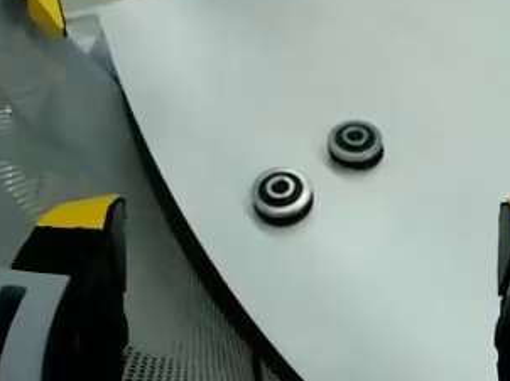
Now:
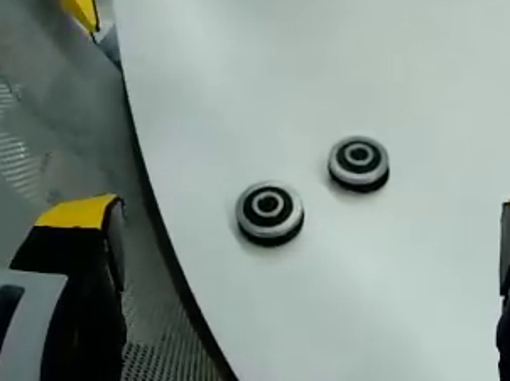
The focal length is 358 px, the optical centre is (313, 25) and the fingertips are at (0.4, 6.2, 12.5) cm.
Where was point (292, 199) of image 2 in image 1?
[302, 181]
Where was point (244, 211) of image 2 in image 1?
[259, 195]
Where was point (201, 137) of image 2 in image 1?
[206, 134]
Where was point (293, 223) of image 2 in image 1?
[304, 203]
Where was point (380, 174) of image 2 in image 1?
[375, 152]
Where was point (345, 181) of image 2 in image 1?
[344, 160]
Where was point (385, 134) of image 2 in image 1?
[376, 116]
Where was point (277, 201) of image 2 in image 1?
[288, 184]
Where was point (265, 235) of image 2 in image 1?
[280, 215]
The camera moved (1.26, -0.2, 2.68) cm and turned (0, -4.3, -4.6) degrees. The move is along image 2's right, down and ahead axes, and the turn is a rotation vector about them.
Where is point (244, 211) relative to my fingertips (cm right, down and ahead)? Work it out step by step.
In image 1: (259, 195)
Lens distortion: significant, but it mostly cancels in the depth
Without the rotation = (259, 195) rotated by (0, 4.3, 4.6) degrees = (273, 190)
Shift in x = 273 - 244 = 29 px
Pixels from centre = 273 - 313 = -40 px
Depth = (focal length * move right - pixels from centre * move ahead) / shift = (358 * 1.26 - (-40) * 2.68) / 29 = (451.08 - (-107.2)) / 29 = 558.28 / 29 = 19.3 cm
Right of the camera: about -4.2 cm
Down from the camera: about 11.3 cm
From the fingertips = (right, down, depth) - fingertips = (-4.2, 11.3, 19.3) - (0.4, 6.2, 12.5) = (-4.6, 5.1, 6.8) cm
Between the fingers? no
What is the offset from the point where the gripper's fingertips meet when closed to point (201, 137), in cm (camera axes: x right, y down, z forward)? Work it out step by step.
In image 1: (206, 134)
Lens distortion: significant, but it mostly cancels in the depth
Without the rotation = (206, 134) rotated by (0, 4.3, 4.6) degrees = (226, 124)
Shift in x = 226 - 201 = 25 px
Pixels from centre = 226 - 313 = -87 px
Depth = (focal length * move right - pixels from centre * move ahead) / shift = (358 * 1.26 - (-87) * 2.68) / 25 = (451.08 - (-233.16)) / 25 = 684.24 / 25 = 27.4 cm
Right of the camera: about -9.2 cm
Down from the camera: about 9.2 cm
From the fingertips = (right, down, depth) - fingertips = (-9.2, 9.2, 27.4) - (0.4, 6.2, 12.5) = (-9.6, 3.0, 14.9) cm
Between the fingers? no
